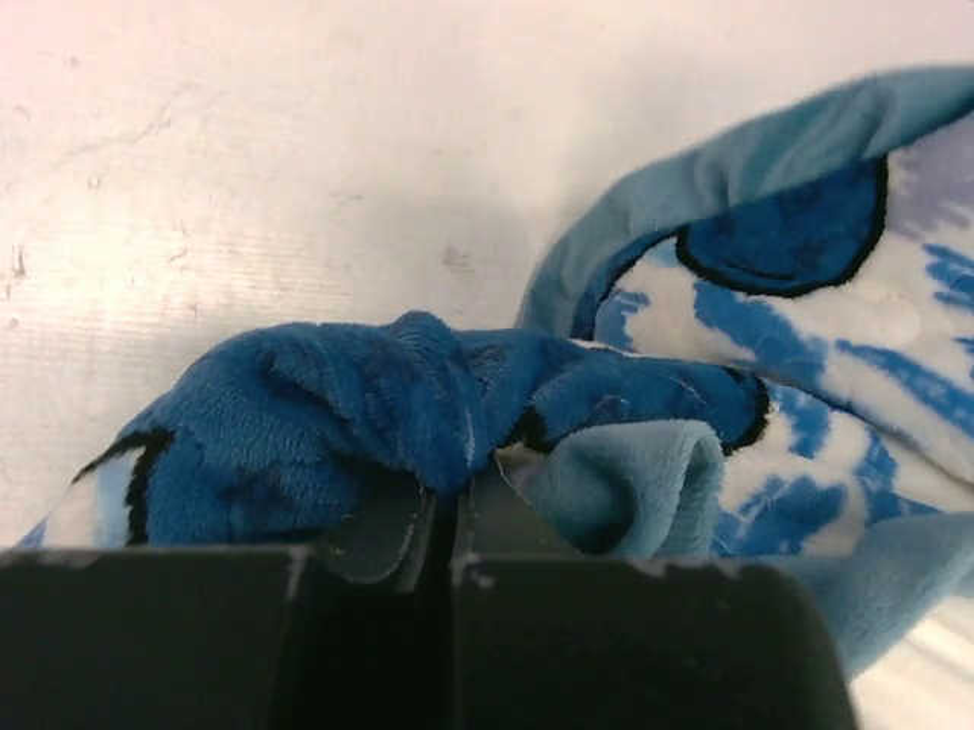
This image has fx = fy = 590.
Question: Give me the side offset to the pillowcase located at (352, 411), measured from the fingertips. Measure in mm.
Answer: Should be 19mm to the left.

